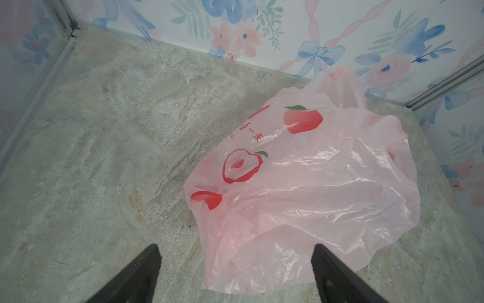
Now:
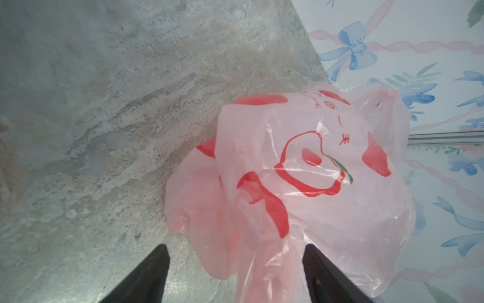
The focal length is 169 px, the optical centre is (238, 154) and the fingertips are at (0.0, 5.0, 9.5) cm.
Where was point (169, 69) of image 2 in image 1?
[185, 146]
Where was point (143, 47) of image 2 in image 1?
[172, 143]
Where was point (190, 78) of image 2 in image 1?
[196, 145]
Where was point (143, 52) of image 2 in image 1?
[173, 146]
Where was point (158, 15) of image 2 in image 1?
[175, 128]
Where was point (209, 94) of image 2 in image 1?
[208, 146]
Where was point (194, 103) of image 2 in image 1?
[201, 154]
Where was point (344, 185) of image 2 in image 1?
[264, 162]
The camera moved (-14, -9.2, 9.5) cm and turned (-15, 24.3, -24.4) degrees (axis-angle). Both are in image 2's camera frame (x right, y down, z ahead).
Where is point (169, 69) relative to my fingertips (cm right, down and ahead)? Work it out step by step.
In image 1: (185, 146)
Lens distortion: small
Corrected for the turn = (185, 146) rotated by (15, -24.3, 24.4) degrees = (105, 43)
Shift in x = 105 - 169 = -64 px
Pixels from centre = 105 - 238 = -133 px
Depth = (focal length · move right - pixels from centre · move ahead) / shift = (169 · (-14) - (-133) · 9.5) / (-64) = (-2366 - (-1263.5)) / (-64) = -1102.5 / (-64) = 17.2 cm
Right of the camera ≈ -7.1 cm
Down from the camera ≈ -8.1 cm
From the fingertips = (right, down, depth) - fingertips = (-7.1, -8.1, 17.2) - (0.0, 5.0, 9.5) = (-7.1, -13.1, 7.7) cm
Between the fingers? no
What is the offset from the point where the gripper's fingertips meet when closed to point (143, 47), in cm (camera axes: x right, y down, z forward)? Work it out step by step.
In image 1: (172, 143)
Lens distortion: small
Corrected for the turn = (172, 143) rotated by (15, -24.3, 24.4) degrees = (84, 27)
Shift in x = 84 - 143 = -59 px
Pixels from centre = 84 - 238 = -154 px
Depth = (focal length · move right - pixels from centre · move ahead) / shift = (169 · (-14) - (-154) · 9.5) / (-59) = (-2366 - (-1463)) / (-59) = -903 / (-59) = 15.3 cm
Right of the camera ≈ -8.6 cm
Down from the camera ≈ -9.0 cm
From the fingertips = (right, down, depth) - fingertips = (-8.6, -9.0, 15.3) - (0.0, 5.0, 9.5) = (-8.6, -14.0, 5.8) cm
Between the fingers? no
